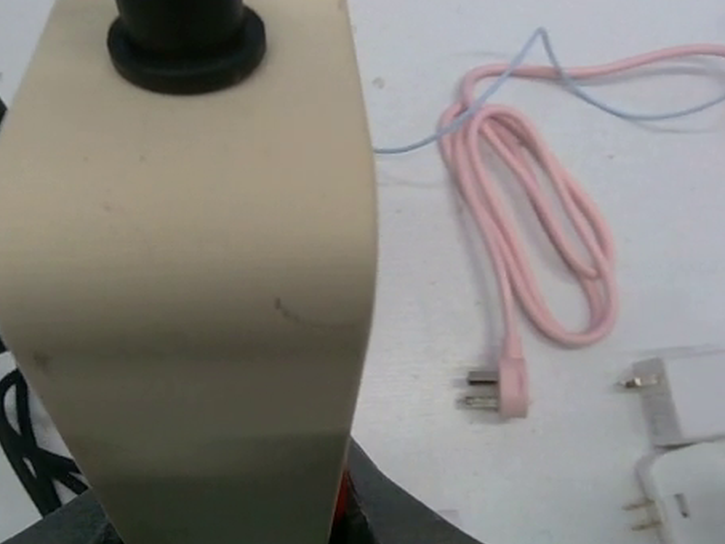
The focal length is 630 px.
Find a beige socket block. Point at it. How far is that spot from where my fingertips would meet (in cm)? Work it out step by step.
Where the fingertips would meet: pixel (255, 430), depth ≈ 14.8 cm
Beige socket block: pixel (181, 242), depth ≈ 4.9 cm
Ahead = object depth − fingertip depth = 4.9 − 14.8 = -9.9 cm
Right of the fingertips ≈ 0.0 cm
Down from the fingertips ≈ -3.1 cm
Straight-line distance = √(ahead² + right² + down²) = √((-9.9)² + 0.0² + (-3.1)²) = 10.4 cm
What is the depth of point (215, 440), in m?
0.064
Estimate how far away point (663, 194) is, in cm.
44.5
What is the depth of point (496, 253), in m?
0.412
